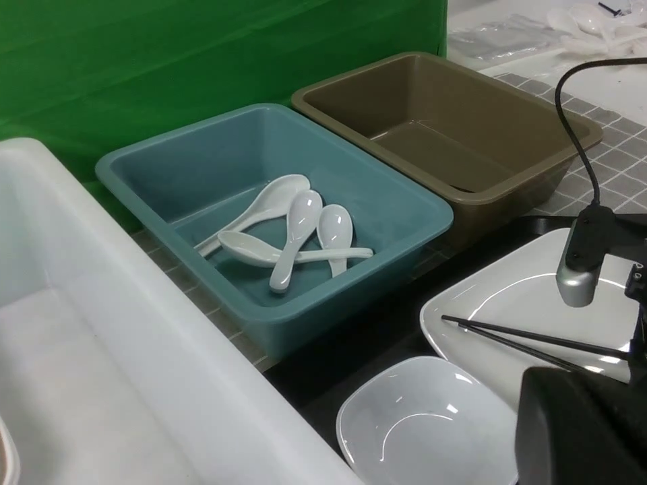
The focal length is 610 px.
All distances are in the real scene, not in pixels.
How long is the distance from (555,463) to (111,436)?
454mm

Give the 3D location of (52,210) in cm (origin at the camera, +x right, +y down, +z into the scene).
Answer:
(-22.2, -2.6, 50.7)

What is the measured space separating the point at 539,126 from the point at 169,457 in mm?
541

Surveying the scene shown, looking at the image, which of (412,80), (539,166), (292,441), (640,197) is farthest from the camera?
(412,80)

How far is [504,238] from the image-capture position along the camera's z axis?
64.6 centimetres

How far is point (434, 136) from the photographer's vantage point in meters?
0.830

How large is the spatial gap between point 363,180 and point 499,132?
0.774 ft

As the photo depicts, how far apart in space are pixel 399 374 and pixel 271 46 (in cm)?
41.4

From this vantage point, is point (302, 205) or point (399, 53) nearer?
point (302, 205)

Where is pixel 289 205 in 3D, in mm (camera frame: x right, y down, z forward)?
(-38, -42, 685)

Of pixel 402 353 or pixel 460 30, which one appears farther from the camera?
pixel 460 30

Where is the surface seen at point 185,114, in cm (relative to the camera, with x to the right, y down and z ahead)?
(-15.2, -14.0, 67.4)

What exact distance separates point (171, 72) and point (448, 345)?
1.292ft

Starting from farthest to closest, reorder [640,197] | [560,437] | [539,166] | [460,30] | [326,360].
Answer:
[460,30] → [640,197] → [539,166] → [326,360] → [560,437]

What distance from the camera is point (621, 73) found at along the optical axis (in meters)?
1.007

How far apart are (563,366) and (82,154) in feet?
1.634

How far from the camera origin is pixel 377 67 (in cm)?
79.6

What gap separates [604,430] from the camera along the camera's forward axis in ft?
0.300

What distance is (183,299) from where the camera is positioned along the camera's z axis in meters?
0.387

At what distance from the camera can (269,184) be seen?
0.694m

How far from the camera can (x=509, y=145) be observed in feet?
2.481

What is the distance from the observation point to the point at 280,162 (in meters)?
0.721

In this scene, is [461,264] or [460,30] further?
[460,30]
